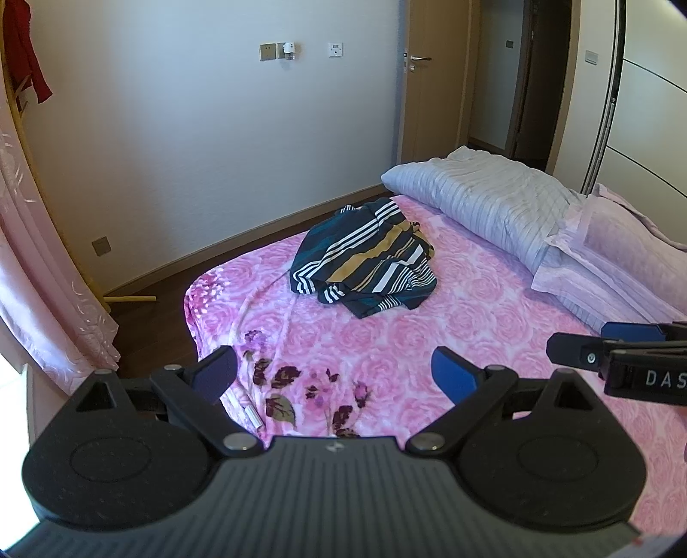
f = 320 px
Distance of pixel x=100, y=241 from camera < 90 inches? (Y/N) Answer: Y
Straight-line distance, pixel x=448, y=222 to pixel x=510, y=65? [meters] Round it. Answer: 2.84 meters
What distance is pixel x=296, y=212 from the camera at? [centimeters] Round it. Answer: 188 centimeters
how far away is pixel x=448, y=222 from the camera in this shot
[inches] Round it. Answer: 39 inches
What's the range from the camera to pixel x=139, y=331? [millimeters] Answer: 1308 millimeters
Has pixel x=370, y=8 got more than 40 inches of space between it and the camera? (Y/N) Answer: Y
